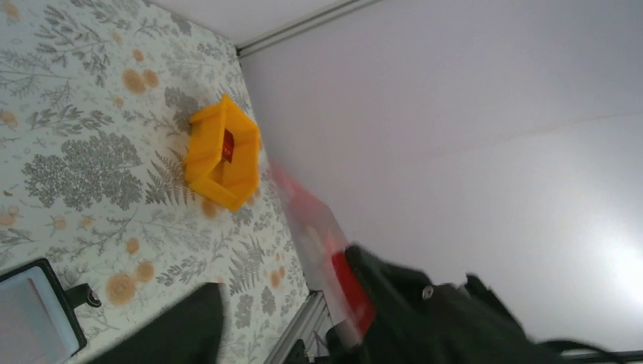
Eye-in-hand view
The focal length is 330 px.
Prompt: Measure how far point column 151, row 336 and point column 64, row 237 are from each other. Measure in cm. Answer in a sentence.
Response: Going straight from point column 151, row 336 to point column 64, row 237 covers 38.6 centimeters.

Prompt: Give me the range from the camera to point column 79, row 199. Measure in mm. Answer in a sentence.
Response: Relative to the camera, point column 79, row 199 sits at a depth of 381 millimeters.

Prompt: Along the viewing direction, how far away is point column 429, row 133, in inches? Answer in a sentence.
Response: Point column 429, row 133 has a depth from the camera of 32.4 inches.

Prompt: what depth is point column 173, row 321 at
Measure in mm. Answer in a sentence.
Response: Point column 173, row 321 lies at roughly 68 millimeters from the camera.

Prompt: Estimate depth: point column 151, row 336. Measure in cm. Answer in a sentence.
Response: Along the camera's viewing axis, point column 151, row 336 is 6.2 centimeters out.

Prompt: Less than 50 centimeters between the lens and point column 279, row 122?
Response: No.

